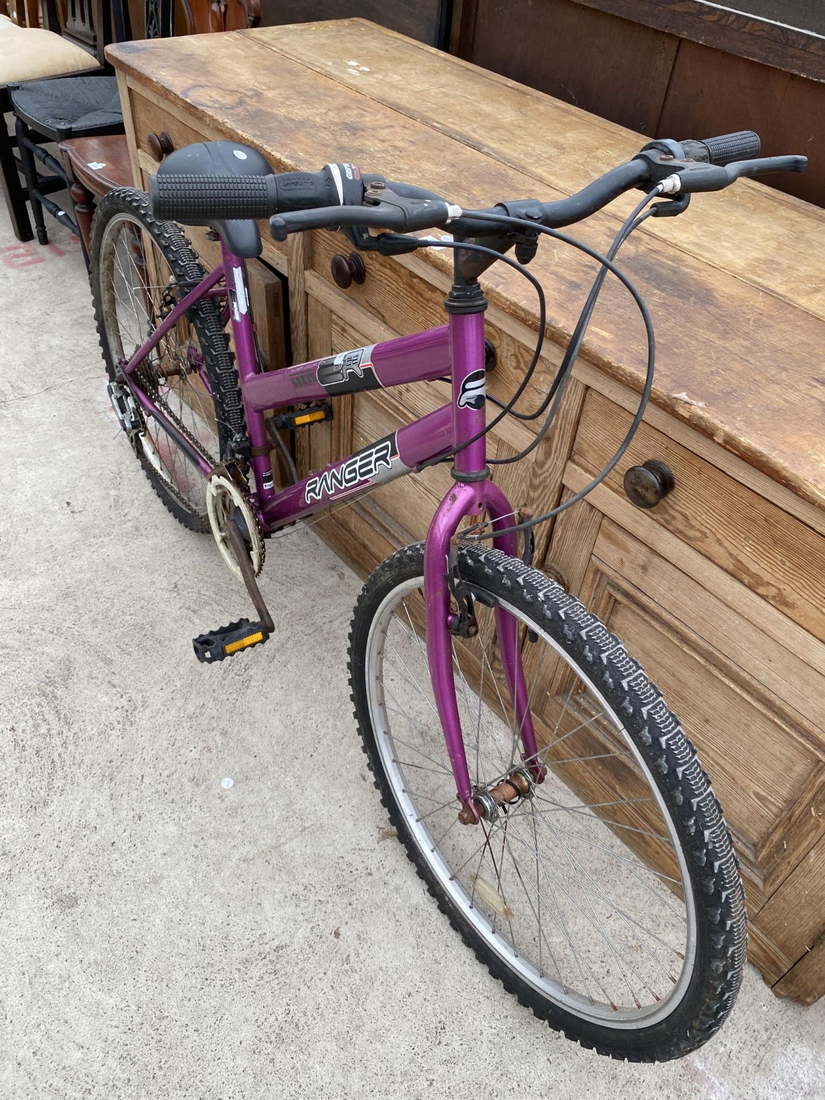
How far into the scene is the spot at pixel (560, 614), counting from the camera? Use m.

1.15 metres.

The spot at pixel (414, 934) is how far from the camera? Use m.

1.52 metres.

distance camera the front brake caliper near (461, 600)
Use m.

1.24 metres.

Which is further off, the front fork near (443, 635) or the seat tube near (247, 366)?

The seat tube.

Which is more close to camera, the black handlebar grip near (211, 197) or the bicycle chain near (203, 454)?

The black handlebar grip.

